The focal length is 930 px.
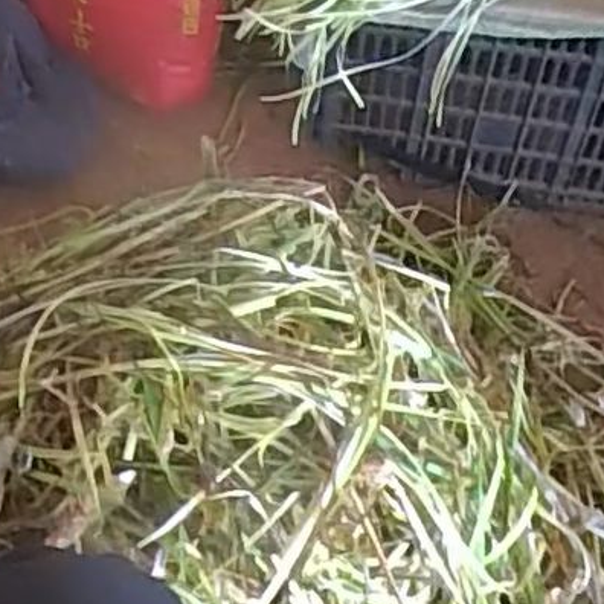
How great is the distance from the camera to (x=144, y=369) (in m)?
0.638

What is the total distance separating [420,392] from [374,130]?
602 mm

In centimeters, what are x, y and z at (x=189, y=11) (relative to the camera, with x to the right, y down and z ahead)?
(-15.4, -39.9, 125.6)

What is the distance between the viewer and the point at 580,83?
1.149m

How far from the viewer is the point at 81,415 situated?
2.065 feet

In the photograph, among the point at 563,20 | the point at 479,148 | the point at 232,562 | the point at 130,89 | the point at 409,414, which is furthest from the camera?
the point at 130,89

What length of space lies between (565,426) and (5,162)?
29.11 inches

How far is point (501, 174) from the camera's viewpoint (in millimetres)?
1258

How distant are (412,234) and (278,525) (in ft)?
2.079

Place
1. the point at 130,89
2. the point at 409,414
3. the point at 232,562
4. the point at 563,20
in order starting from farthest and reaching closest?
1. the point at 130,89
2. the point at 563,20
3. the point at 409,414
4. the point at 232,562

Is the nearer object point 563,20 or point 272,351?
point 272,351

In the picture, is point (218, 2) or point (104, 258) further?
point (218, 2)

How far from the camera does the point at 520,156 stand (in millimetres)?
1235

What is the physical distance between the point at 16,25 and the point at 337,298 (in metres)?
0.842

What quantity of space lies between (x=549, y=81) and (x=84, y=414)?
775 millimetres

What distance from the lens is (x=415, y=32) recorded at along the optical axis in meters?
1.101

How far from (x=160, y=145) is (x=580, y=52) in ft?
1.840

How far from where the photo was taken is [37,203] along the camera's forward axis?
1163 millimetres

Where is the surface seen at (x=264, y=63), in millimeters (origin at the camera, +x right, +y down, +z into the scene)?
(-57, -366, 1409)

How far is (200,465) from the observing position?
623 mm

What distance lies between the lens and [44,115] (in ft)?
4.238

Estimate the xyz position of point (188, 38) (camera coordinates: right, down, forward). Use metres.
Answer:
(-0.161, -0.372, 1.297)

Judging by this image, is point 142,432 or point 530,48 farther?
point 530,48
